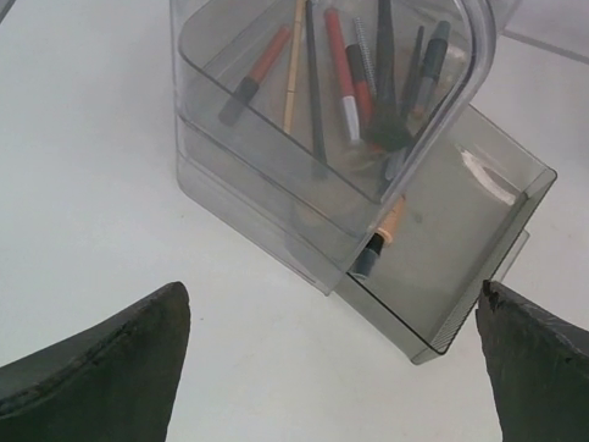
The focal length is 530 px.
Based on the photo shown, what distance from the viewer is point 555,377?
0.301ft

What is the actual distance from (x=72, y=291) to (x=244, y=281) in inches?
5.32

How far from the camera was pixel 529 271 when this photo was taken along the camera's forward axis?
1.669 feet

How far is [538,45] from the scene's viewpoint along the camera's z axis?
678mm

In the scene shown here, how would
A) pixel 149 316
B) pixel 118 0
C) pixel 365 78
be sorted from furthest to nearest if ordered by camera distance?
pixel 118 0
pixel 365 78
pixel 149 316

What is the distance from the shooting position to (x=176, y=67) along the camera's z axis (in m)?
0.349

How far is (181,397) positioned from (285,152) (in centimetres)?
20.5

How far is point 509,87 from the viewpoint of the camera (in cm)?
61.9

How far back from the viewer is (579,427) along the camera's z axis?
0.270 feet

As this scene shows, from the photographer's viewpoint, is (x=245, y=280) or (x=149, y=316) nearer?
(x=149, y=316)

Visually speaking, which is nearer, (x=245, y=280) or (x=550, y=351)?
(x=550, y=351)

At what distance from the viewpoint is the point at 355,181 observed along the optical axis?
12.83 inches

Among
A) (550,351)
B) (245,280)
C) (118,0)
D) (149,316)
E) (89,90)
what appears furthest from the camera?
(118,0)

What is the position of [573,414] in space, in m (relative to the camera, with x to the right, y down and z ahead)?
(0.048, 0.033, 0.084)

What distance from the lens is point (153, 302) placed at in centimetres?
12.8

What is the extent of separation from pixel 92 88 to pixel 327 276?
0.942 feet

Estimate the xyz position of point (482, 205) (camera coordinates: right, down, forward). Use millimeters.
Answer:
(197, -16, 534)

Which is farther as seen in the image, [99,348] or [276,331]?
[276,331]

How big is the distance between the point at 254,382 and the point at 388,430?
11.6cm

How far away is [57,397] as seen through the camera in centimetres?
8.3

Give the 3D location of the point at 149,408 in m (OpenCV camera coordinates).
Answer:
(-0.032, 0.042, 0.119)

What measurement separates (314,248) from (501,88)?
35.8cm

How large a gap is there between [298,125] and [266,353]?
185 millimetres
